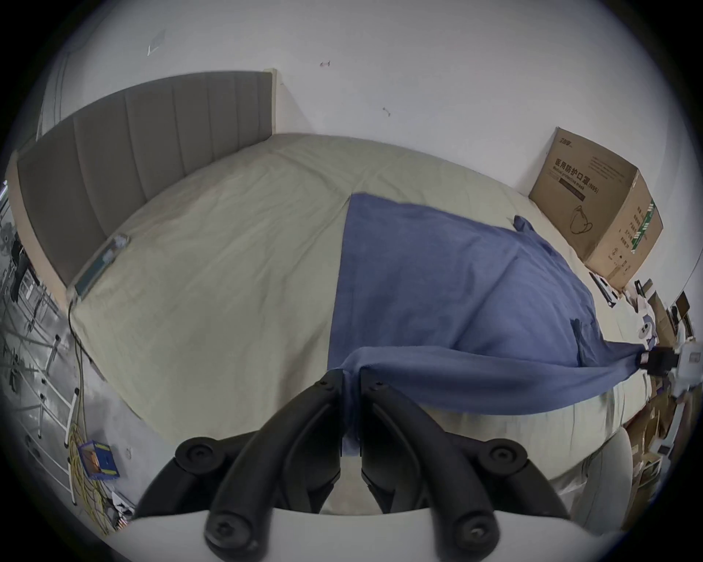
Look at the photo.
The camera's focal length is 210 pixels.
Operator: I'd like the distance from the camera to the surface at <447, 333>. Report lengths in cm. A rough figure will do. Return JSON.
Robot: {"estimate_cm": 21}
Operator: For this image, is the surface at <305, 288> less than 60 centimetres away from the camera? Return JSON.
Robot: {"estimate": true}
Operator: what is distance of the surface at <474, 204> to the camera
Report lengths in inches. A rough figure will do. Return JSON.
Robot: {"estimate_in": 20}
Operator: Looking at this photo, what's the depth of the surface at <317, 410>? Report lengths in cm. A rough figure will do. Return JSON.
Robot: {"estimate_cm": 7}
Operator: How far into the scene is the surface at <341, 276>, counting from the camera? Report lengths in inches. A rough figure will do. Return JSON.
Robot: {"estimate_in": 10}
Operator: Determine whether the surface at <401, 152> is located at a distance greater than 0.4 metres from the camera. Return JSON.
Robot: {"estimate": true}
